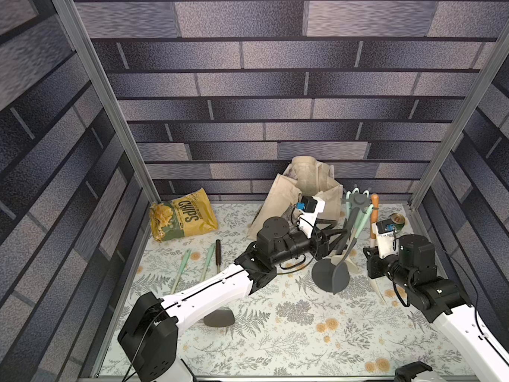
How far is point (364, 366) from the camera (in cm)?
80.8
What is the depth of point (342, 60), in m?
0.83
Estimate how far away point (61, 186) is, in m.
0.70
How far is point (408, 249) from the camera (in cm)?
56.4
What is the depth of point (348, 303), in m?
0.93
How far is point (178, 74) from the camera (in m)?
0.85
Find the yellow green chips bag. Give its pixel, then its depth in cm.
(193, 213), 109.7 cm
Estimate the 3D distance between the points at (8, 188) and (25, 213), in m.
0.07
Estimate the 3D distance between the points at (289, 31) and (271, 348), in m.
0.94
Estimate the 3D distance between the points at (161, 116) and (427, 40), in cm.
87.8
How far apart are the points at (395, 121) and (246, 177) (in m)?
0.61
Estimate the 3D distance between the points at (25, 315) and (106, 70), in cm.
71.9
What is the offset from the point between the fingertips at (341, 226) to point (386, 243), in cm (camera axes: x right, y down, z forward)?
10.7, 4.1, -2.2
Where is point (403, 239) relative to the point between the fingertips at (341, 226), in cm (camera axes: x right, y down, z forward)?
11.1, 2.7, -9.9
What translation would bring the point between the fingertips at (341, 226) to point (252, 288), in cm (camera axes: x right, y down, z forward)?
-21.7, 13.2, -10.3
